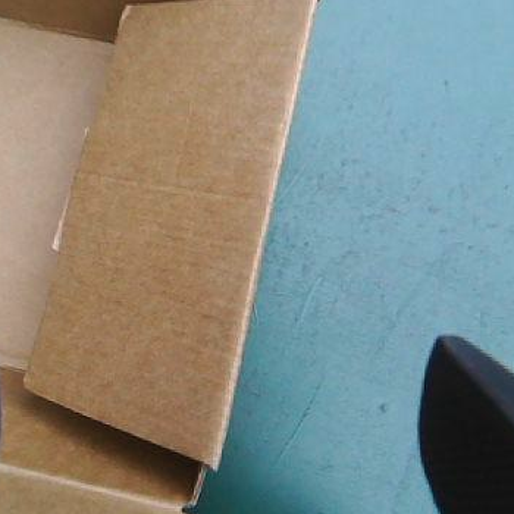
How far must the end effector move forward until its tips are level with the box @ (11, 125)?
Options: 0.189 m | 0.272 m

0.272 m

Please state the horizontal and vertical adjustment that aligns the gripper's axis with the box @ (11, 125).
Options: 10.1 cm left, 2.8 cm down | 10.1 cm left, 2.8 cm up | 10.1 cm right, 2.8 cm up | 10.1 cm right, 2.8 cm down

10.1 cm left, 2.8 cm down

